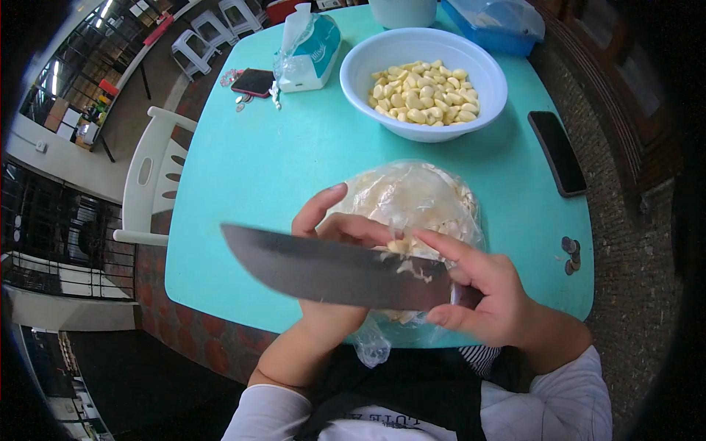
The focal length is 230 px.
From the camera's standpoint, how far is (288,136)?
40.1 centimetres

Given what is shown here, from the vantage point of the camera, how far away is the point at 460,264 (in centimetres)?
14.9

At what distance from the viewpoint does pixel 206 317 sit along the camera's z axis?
1129mm

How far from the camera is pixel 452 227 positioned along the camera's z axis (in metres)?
0.23

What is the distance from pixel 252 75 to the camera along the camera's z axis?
1.510 feet

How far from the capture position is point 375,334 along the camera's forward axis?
8.53 inches

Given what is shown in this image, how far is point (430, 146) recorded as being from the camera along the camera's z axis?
12.53 inches

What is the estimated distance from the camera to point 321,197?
0.488 ft

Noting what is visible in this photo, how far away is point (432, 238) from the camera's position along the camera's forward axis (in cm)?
16.0

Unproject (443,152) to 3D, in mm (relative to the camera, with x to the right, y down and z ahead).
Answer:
(151, -115, 312)
